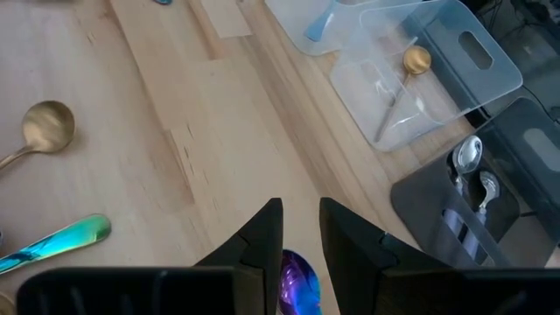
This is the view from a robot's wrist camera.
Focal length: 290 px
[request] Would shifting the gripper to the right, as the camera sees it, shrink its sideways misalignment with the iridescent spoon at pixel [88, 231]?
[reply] no
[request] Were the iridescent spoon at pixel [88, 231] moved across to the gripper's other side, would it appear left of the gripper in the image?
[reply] no
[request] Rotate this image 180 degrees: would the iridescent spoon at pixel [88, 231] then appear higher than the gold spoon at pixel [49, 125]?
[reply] yes
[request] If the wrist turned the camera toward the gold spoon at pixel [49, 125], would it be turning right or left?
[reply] left
